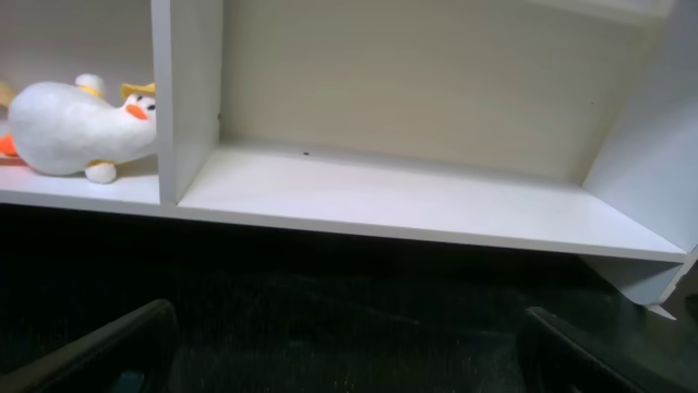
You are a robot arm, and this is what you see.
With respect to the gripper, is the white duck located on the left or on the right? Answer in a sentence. It's left for the white duck.
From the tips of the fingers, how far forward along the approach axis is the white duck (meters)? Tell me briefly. Around 0.205 metres to go.
